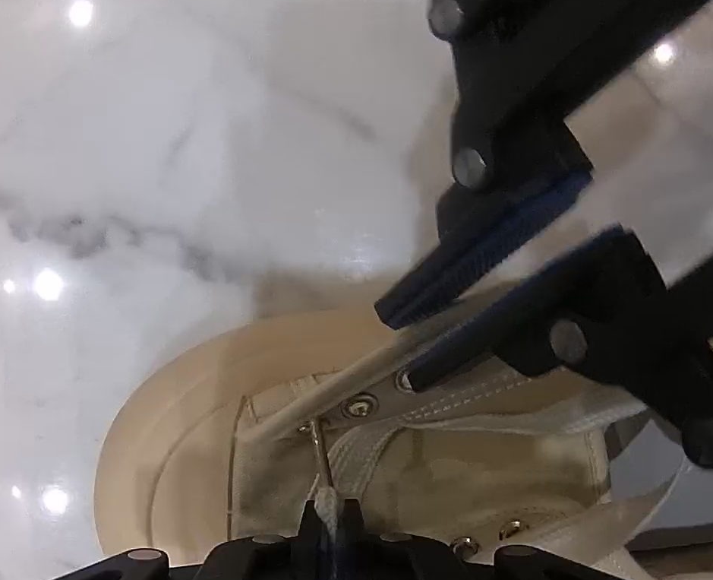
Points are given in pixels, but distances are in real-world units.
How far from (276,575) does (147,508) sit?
63mm

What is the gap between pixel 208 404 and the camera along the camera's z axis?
0.510 ft

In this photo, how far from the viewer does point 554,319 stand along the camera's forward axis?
8.8 cm

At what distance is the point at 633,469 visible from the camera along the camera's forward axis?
17.5cm

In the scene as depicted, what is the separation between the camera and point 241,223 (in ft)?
0.68

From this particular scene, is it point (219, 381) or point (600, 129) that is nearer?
point (219, 381)

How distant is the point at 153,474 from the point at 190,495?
0.01 m

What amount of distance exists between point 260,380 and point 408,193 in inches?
3.55

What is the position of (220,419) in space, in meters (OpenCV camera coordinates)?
(-0.038, 0.036, 0.153)

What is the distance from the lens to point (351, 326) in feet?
0.57

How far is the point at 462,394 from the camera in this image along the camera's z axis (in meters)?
0.14

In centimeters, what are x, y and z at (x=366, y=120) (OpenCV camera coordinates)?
(0.4, -6.4, 20.7)

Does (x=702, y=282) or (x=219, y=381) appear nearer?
(x=702, y=282)

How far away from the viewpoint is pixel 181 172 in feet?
0.68

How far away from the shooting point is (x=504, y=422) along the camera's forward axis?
148 millimetres

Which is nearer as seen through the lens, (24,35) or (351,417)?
(351,417)

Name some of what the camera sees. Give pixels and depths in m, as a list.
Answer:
- white marble table [98, 179]: 0.209 m
- metal eyelets [358, 407]: 0.147 m
- cream canvas shoe [174, 452]: 0.150 m

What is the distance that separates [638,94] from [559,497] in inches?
6.44
